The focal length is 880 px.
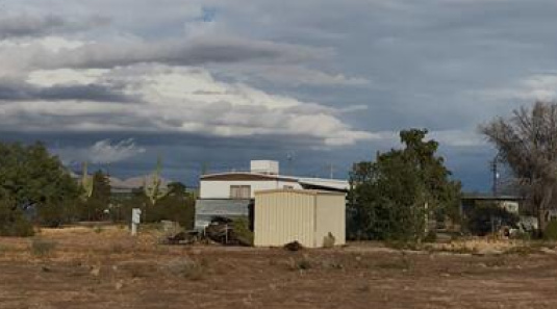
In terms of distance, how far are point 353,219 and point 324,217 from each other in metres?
6.42

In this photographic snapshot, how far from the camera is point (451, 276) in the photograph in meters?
26.8

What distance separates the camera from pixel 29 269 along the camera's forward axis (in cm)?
2794

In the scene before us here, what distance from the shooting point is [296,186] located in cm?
6916

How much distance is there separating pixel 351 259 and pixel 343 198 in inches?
539

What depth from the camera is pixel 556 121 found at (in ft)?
197

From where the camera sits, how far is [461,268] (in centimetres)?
3001

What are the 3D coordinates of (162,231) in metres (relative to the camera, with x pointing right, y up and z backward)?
(-6.95, -4.63, -53.01)

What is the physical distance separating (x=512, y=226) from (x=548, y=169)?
536cm

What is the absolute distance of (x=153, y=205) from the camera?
74.7 metres

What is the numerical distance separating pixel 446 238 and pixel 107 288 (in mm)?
35953

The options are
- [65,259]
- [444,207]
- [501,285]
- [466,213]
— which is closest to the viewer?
[501,285]

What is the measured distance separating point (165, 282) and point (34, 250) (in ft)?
41.8

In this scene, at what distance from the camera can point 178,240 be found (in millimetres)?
45833

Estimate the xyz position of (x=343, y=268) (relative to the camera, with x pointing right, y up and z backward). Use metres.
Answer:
(2.12, -3.76, -28.97)

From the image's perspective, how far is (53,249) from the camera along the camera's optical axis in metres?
37.2

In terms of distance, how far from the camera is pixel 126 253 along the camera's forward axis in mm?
36918

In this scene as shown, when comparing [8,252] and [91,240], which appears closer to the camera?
[8,252]

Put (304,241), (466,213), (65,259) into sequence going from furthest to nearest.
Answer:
(466,213) → (304,241) → (65,259)

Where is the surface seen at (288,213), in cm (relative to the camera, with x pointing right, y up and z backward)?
(53, -304, -4516)

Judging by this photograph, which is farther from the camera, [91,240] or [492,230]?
[492,230]

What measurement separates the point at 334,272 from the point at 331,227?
60.0ft

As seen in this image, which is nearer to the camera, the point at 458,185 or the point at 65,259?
the point at 65,259
